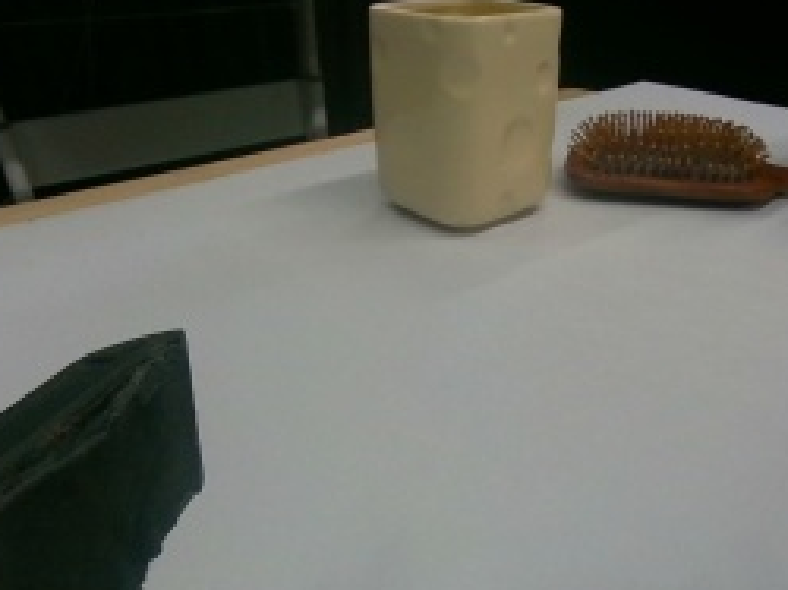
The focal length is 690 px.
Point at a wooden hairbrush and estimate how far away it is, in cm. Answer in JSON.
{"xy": [663, 153], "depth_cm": 41.9}
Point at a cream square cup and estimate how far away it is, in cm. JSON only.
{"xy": [461, 45], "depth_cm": 32.7}
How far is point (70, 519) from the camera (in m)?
0.065
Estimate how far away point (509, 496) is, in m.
0.209
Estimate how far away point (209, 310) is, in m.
0.306
